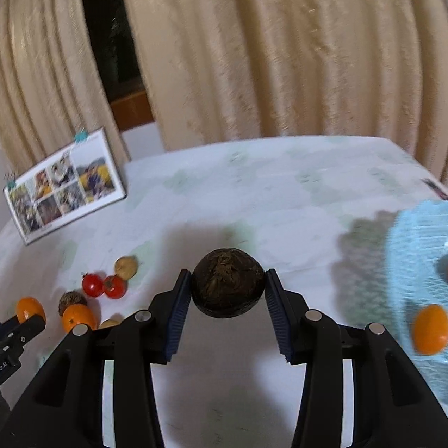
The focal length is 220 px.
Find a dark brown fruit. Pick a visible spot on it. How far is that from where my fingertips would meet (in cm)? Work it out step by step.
Where the fingertips would meet: pixel (227, 281), depth: about 12.9 cm
Dark brown fruit: pixel (227, 281), depth: about 10.5 cm
Ahead = object depth - fingertip depth = 10.5 - 12.9 = -2.4 cm
Right of the fingertips: about 0.0 cm
Down from the fingertips: about -0.6 cm
Distance = sqrt(ahead^2 + right^2 + down^2) = sqrt((-2.4)^2 + 0.0^2 + (-0.6)^2) = 2.5 cm
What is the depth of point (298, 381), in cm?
12.2
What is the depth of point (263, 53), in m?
0.412
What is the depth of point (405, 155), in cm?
32.9
